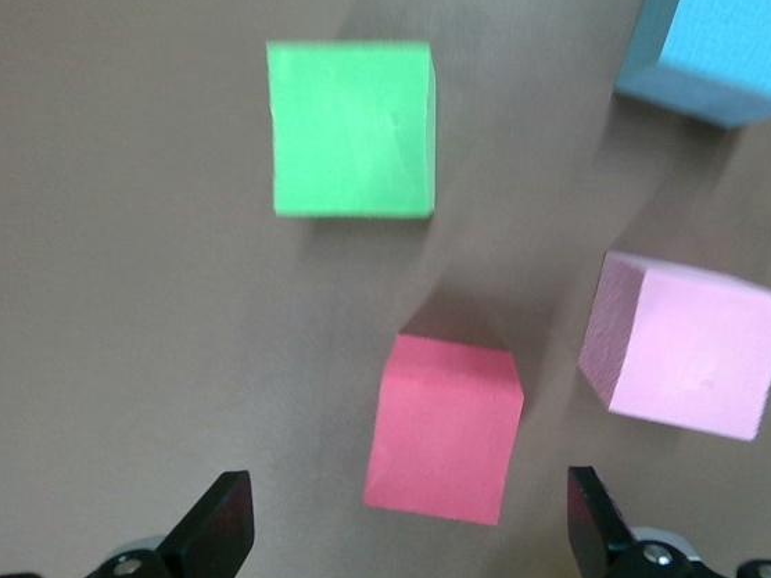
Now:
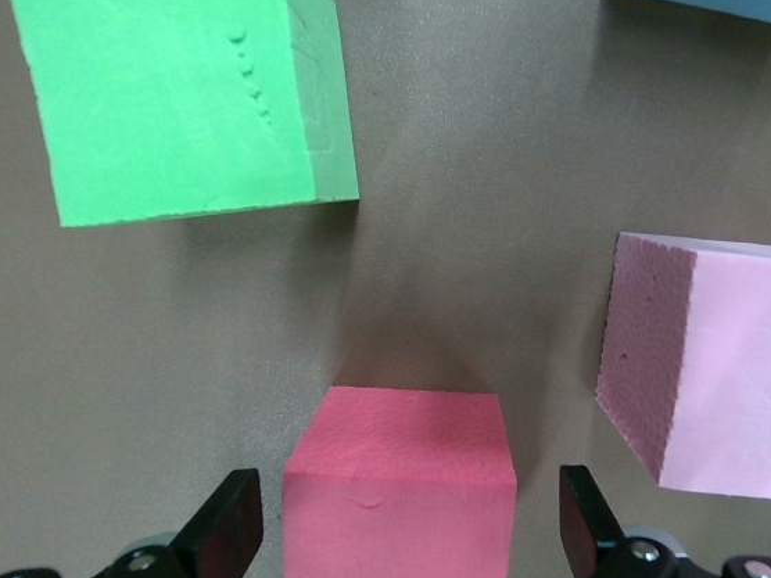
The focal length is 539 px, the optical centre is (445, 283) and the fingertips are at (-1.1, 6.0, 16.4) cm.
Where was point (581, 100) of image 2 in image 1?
[591, 160]
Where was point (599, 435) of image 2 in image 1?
[578, 388]
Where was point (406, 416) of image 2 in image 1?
[453, 356]
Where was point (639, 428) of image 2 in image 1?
[603, 378]
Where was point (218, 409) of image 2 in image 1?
[317, 340]
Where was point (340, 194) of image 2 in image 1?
[430, 208]
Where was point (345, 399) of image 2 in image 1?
[411, 342]
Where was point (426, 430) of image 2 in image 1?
[466, 365]
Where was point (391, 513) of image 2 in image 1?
[444, 409]
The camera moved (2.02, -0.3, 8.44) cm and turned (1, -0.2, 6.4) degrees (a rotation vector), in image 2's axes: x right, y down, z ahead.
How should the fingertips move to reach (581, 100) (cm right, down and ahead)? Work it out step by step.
In image 1: (591, 160)
Lens distortion: small
With the camera's turn undone = (591, 160) rotated by (-1, 0.2, -6.4) degrees = (578, 154)
Shift in y = 154 - 100 = 54 px
Pixels from centre = 154 - 283 = -129 px
Depth = (focal length * move down - pixels from centre * move ahead) / shift = (539 * (-0.3) - (-129) * 8.44) / 54 = (-161.7 - (-1088.76)) / 54 = 927.06 / 54 = 17.2 cm
Right of the camera = (x - centre x) * depth / focal length = (581 - 445) * 17.2 / 539 = 4.3 cm
Down from the camera = (y - centre y) * depth / focal length = (100 - 283) * 17.2 / 539 = -5.8 cm
From the fingertips = (right, down, depth) - fingertips = (4.3, -5.8, 17.2) - (-1.1, 6.0, 16.4) = (5.4, -11.8, 0.8) cm
Between the fingers? no
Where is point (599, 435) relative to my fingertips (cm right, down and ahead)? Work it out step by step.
In image 1: (578, 388)
Lens distortion: small
With the camera's turn undone = (578, 388) rotated by (-1, 0.2, -6.4) degrees = (592, 382)
Shift in y = 382 - 435 = -53 px
Pixels from centre = 382 - 283 = 99 px
Depth = (focal length * move down - pixels from centre * move ahead) / shift = (539 * (-0.3) - 99 * 8.44) / (-53) = (-161.7 - 835.56) / (-53) = -997.26 / (-53) = 18.8 cm
Right of the camera = (x - centre x) * depth / focal length = (599 - 445) * 18.8 / 539 = 5.4 cm
Down from the camera = (y - centre y) * depth / focal length = (435 - 283) * 18.8 / 539 = 5.3 cm
From the fingertips = (right, down, depth) - fingertips = (5.4, 5.3, 18.8) - (-1.1, 6.0, 16.4) = (6.5, -0.7, 2.4) cm
Between the fingers? no
